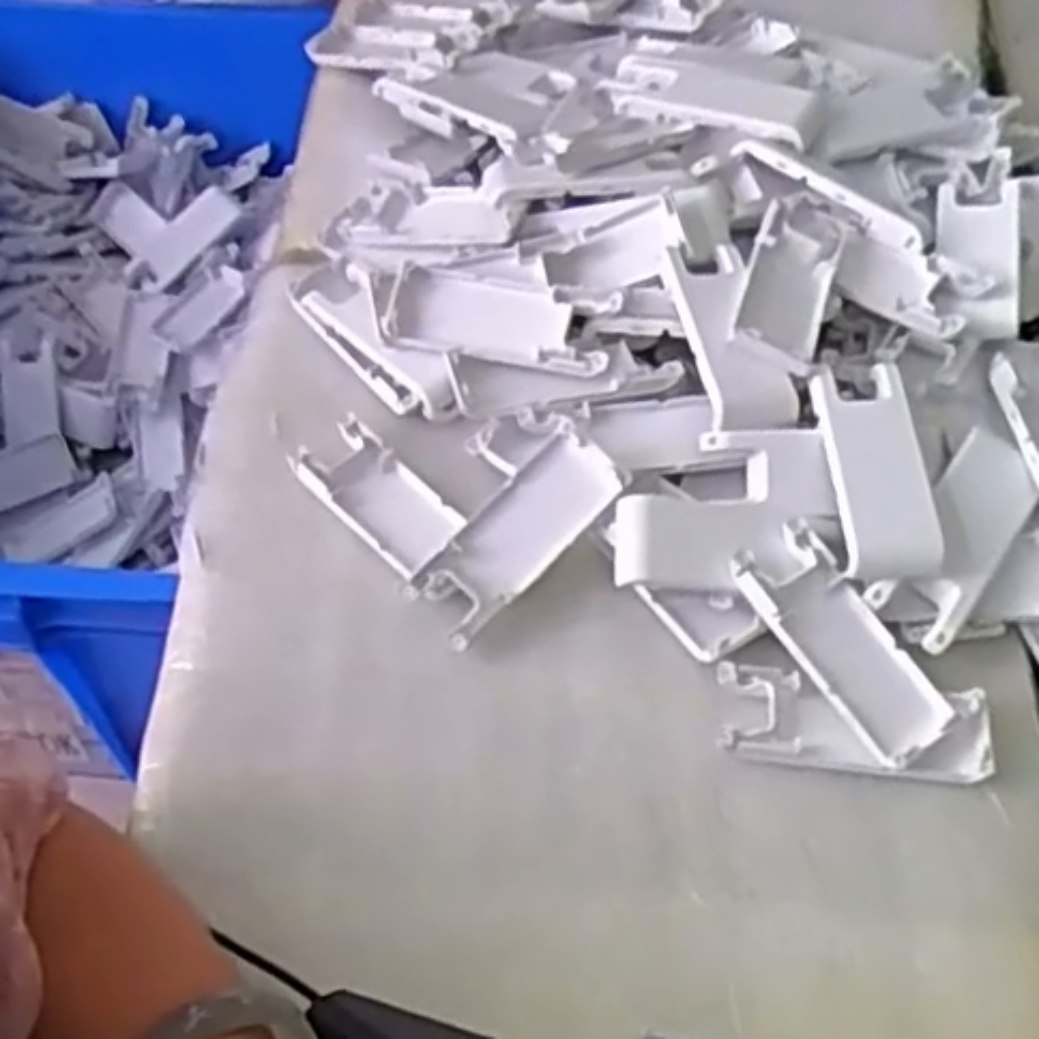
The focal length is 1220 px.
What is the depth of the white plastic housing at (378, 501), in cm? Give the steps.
Endpoints: (301, 449), (429, 568)
Actual span ≈ 7.8 cm
Span in pixels = √((429 - 301)² + (568 - 449)²) = 175 px
Depth = focal length × actual span / span in pixels = 1220 × 7.8 / 175 = 54.4 cm
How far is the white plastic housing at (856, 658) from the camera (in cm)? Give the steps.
Endpoints: (744, 550), (917, 758)
Actual span ≈ 10.7 cm
Span in pixels = √((917 - 744)² + (758 - 550)²) = 271 px
Depth = focal length × actual span / span in pixels = 1220 × 10.7 / 271 = 48.2 cm
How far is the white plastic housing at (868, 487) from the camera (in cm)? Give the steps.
Endpoints: (873, 366), (912, 578)
Actual span ≈ 9.0 cm
Span in pixels = √((912 - 873)² + (578 - 366)²) = 216 px
Depth = focal length × actual span / span in pixels = 1220 × 9.0 / 216 = 50.8 cm
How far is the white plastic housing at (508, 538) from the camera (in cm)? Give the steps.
Endpoints: (618, 471), (452, 640)
Actual span ≈ 10.1 cm
Span in pixels = √((618 - 452)² + (640 - 471)²) = 237 px
Depth = focal length × actual span / span in pixels = 1220 × 10.1 / 237 = 52.0 cm
